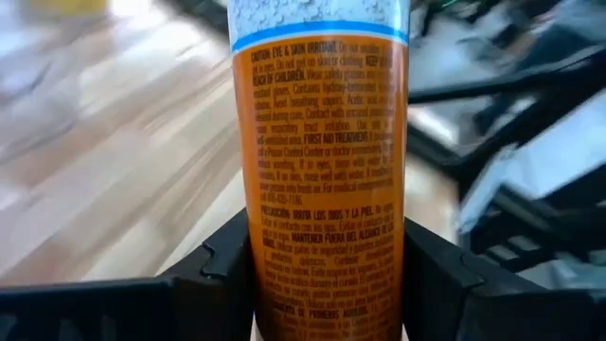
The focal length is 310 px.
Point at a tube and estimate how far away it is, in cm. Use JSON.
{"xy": [320, 48], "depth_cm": 6.4}
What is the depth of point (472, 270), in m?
0.064
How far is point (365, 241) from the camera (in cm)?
7.1
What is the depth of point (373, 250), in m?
0.072
